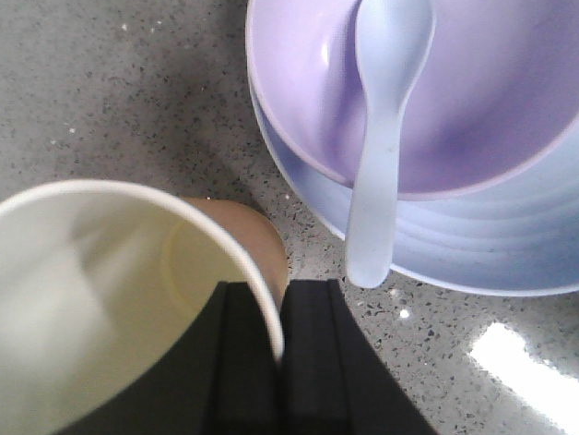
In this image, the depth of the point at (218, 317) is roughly 0.090 meters.
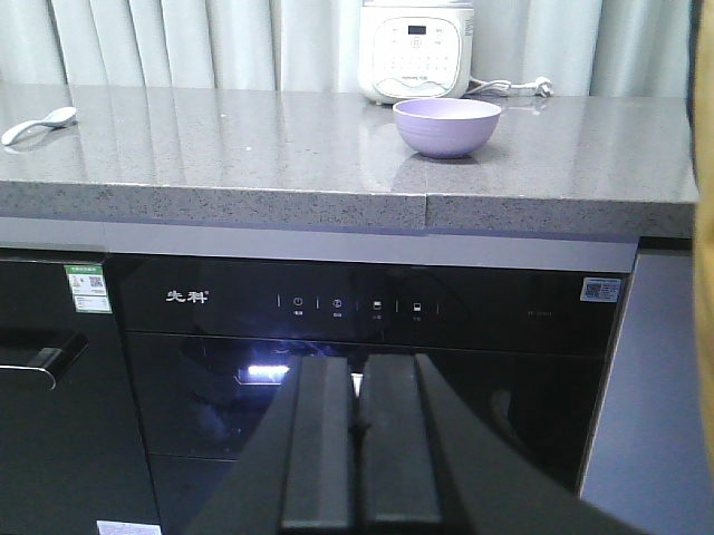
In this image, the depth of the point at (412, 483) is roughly 0.080 meters.
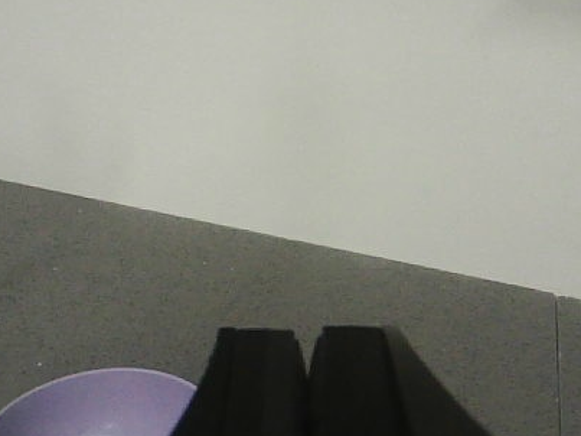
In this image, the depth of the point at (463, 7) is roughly 0.620 meters.
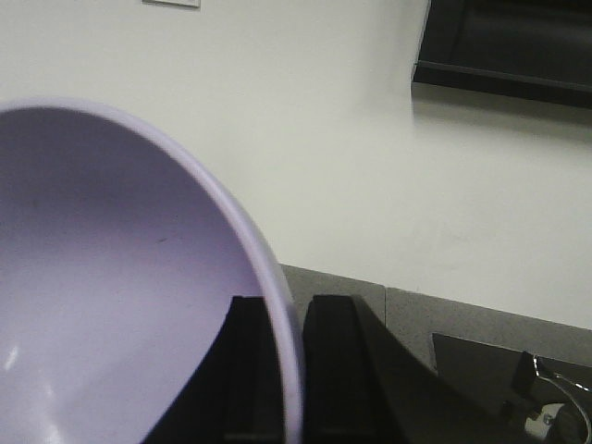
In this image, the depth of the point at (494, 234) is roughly 0.653 meters.
